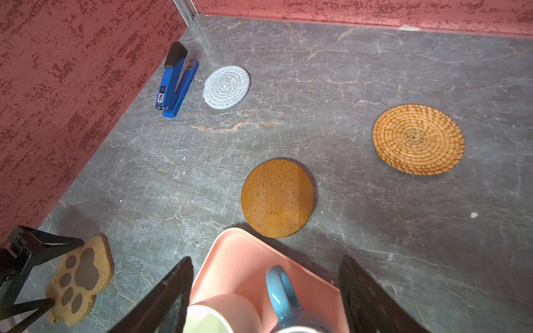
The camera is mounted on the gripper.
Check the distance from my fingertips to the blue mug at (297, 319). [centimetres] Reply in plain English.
The blue mug at (297, 319) sits 9.1 centimetres from the gripper's fingertips.
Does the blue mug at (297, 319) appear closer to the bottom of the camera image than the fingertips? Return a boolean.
True.
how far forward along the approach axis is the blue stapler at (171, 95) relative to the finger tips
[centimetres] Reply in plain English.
Along the tool axis, the blue stapler at (171, 95) sits beyond the tool tip by 35.4 centimetres.
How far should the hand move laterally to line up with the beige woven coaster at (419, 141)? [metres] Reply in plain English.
Seen from the wrist camera, the beige woven coaster at (419, 141) is offset from the fingertips by 0.220 metres to the right.
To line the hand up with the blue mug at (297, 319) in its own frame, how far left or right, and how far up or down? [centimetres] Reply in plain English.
To center the blue mug at (297, 319) on the tool axis, the gripper moves 2.8 centimetres to the right and 8.4 centimetres down.
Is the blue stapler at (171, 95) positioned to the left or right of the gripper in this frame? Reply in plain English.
In this image, the blue stapler at (171, 95) sits on the gripper's left.
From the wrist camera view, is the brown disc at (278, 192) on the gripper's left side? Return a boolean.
False
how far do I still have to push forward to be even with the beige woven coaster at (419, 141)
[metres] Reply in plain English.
To be level with the beige woven coaster at (419, 141), the gripper must still advance 0.180 metres.
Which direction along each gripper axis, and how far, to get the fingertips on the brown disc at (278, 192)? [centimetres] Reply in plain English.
In the end effector's frame, the offset from the fingertips to the brown disc at (278, 192) is 2.6 centimetres to the right, 7.5 centimetres down and 16.6 centimetres forward.
